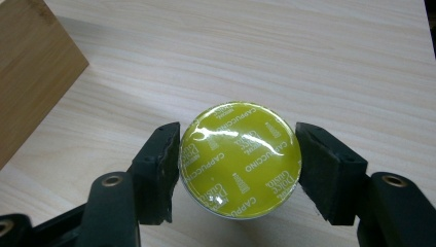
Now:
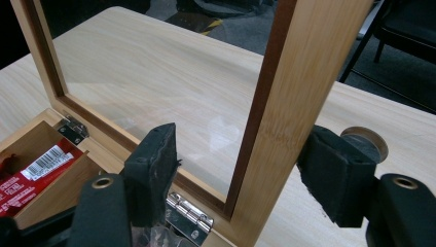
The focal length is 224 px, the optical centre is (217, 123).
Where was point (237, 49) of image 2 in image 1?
out of view
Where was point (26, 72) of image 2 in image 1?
out of view
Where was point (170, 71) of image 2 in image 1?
out of view
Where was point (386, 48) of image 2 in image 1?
out of view
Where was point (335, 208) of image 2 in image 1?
on the gripper
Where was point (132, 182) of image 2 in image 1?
on the gripper
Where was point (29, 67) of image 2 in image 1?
out of view
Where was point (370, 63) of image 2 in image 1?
out of view
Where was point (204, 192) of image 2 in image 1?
out of view
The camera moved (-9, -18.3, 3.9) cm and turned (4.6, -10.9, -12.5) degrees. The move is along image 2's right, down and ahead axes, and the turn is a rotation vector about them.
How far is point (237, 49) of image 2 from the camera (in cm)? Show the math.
In image 1: out of view, so can't triangulate
Depth ≈ 37.1 cm
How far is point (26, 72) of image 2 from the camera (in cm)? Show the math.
In image 1: out of view, so can't triangulate
Depth ≈ 38.0 cm
